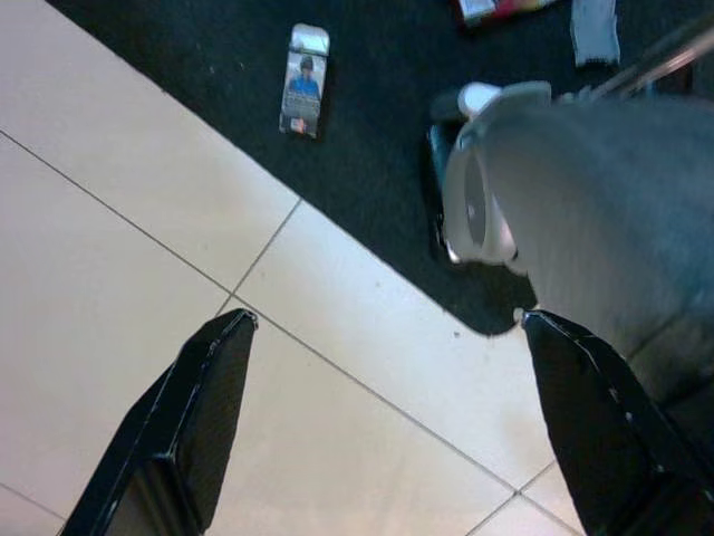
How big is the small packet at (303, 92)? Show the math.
Actual span ~ 12.9 cm
Opposite edges: (298, 133), (312, 26)
Apparent span = sqrt((312 - 298)**2 + (133 - 26)**2) = 108 px
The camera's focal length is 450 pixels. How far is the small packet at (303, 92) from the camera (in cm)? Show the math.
Distance from the camera = focal length * actual span / apparent span = 450 * 12.9 / 108 = 53.8 cm
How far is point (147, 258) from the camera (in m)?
0.682
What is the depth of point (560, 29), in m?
0.548
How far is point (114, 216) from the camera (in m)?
0.663
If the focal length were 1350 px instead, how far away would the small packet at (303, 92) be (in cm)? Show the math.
Distance from the camera = focal length * actual span / apparent span = 1350 * 12.9 / 108 = 161.2 cm
